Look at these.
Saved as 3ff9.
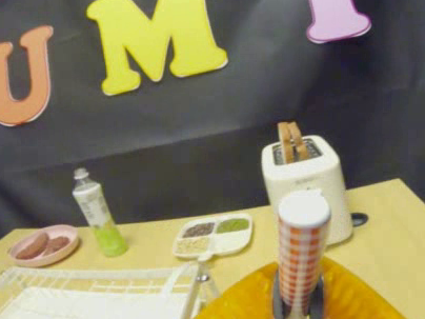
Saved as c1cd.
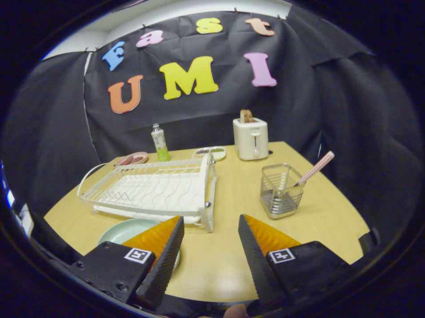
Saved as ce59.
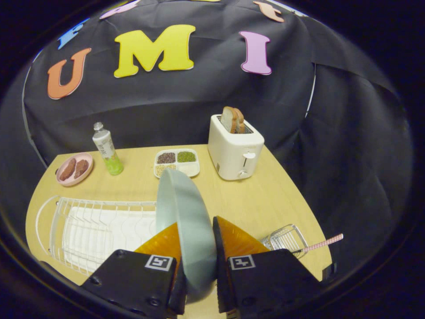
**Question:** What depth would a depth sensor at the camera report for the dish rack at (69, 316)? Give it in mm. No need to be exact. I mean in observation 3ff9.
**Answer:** I'd say 462 millimetres.

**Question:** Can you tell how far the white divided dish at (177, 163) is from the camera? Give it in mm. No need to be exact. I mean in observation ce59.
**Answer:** It's about 510 millimetres away.

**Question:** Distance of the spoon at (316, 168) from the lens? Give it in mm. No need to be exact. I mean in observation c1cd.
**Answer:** It's about 199 millimetres away.

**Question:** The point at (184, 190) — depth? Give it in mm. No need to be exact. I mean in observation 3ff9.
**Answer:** It's about 876 millimetres away.

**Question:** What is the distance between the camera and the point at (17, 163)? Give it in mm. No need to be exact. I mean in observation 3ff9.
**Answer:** That's 942 millimetres.

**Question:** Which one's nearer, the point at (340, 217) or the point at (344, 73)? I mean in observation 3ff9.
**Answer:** The point at (340, 217) sits closer.

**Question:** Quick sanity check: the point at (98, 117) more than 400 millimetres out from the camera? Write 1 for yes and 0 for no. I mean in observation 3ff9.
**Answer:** 1

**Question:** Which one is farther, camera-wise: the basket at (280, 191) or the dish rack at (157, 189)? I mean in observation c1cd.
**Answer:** That would be the dish rack.

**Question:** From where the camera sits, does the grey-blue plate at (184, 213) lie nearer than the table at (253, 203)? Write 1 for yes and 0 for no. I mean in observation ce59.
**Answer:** 1

